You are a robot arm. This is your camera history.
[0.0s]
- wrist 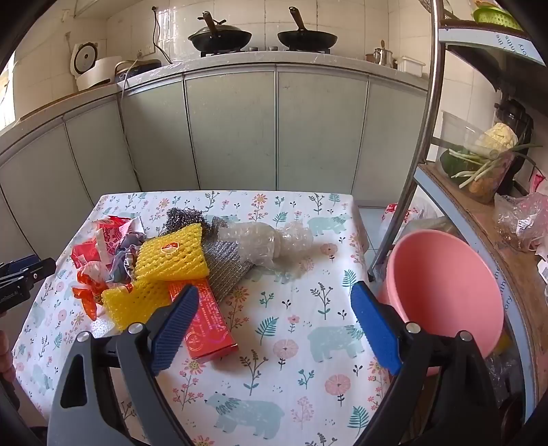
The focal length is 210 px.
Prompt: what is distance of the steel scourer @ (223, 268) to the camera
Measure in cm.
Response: 23.8

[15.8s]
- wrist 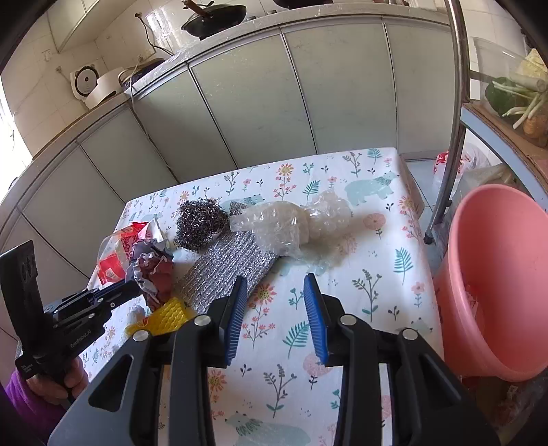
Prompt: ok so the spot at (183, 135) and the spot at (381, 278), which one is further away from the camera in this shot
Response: spot at (183, 135)

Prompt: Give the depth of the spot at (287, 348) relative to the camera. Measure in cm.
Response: 14.5

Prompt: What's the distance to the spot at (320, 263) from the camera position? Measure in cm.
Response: 18.7

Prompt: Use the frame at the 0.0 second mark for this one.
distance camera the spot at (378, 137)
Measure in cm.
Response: 85.1

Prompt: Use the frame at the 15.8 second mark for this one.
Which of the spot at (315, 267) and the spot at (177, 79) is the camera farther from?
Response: spot at (177, 79)

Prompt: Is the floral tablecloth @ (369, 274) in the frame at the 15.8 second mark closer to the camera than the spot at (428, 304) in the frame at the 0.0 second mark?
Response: Yes

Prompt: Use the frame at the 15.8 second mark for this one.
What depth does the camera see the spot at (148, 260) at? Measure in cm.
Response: 18.7

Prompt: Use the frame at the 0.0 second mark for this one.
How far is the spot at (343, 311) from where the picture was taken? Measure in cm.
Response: 20.1

